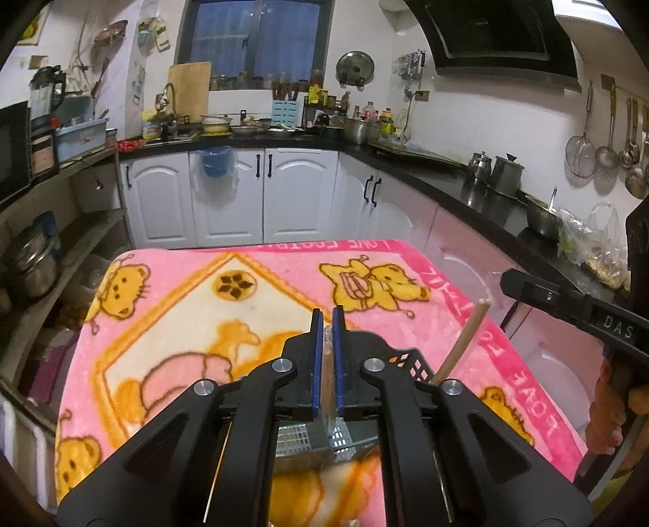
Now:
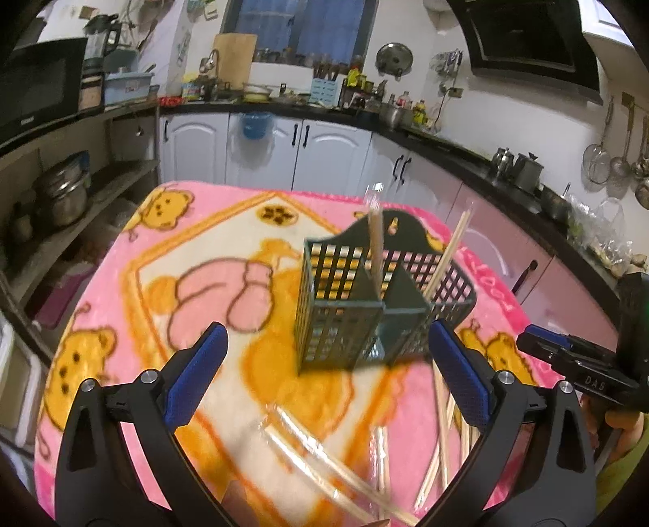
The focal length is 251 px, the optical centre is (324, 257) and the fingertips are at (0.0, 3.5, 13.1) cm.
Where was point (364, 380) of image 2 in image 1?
[333, 478]
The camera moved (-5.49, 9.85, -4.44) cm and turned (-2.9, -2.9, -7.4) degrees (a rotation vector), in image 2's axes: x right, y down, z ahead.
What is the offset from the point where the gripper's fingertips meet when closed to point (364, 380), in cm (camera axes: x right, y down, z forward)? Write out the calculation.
In image 1: (333, 478)
Lens distortion: too large to triangulate
Depth by eye ≈ 25.3 cm
Right of the camera ≈ 4.4 cm
Down from the camera ≈ 13.6 cm
Offset = (right, down, depth) − fingertips = (4.4, 13.6, 25.3) − (0.0, 3.5, 13.1) = (4.4, 10.1, 12.2) cm
Between the fingers? no
